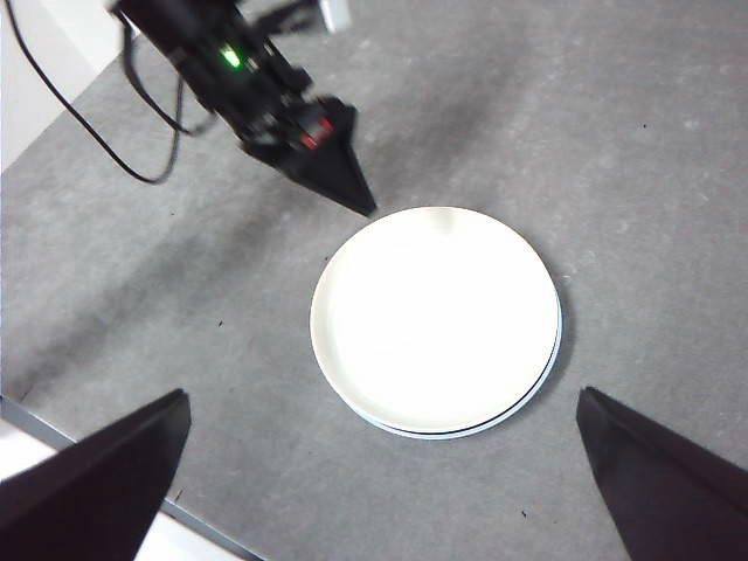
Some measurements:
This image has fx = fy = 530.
gripper approach distance the thin blue crescent located at (x=542, y=379) = 24 centimeters
the thin blue crescent located at (x=542, y=379) left/right from fingers = right 12 centimeters
